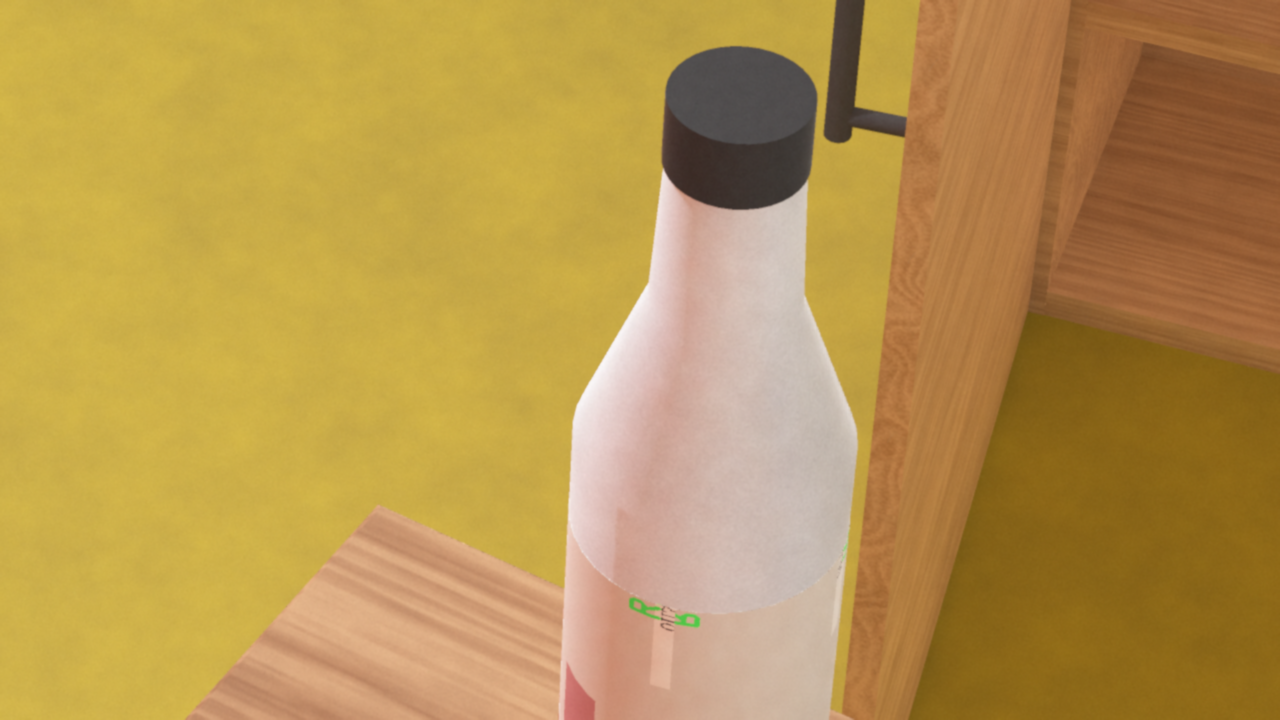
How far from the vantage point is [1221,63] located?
2.420 meters

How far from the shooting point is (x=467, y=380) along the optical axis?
2251 millimetres

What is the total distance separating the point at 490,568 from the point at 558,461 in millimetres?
1086

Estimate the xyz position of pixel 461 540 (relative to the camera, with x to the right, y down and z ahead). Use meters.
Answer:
(-0.084, 0.085, 2.171)

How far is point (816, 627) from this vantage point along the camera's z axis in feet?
3.214

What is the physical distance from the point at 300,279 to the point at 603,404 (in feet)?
4.458

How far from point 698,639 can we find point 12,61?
1502 millimetres

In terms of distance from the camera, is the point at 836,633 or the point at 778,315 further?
the point at 836,633

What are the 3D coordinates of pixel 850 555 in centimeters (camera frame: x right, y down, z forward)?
(10.0, 9.2, 217.5)

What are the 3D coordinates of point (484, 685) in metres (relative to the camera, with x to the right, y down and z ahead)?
(-0.037, 0.078, 1.098)

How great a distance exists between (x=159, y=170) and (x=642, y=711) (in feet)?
4.600

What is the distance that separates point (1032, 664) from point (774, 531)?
1.197 metres

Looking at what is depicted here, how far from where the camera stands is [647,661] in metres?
0.974

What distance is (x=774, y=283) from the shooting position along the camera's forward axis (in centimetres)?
92.0

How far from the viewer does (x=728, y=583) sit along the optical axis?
95.4 centimetres

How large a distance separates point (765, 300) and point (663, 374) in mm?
28

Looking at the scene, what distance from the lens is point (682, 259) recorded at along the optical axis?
0.917 metres

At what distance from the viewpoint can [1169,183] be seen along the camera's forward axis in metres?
2.358

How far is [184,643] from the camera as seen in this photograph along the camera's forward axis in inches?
83.27
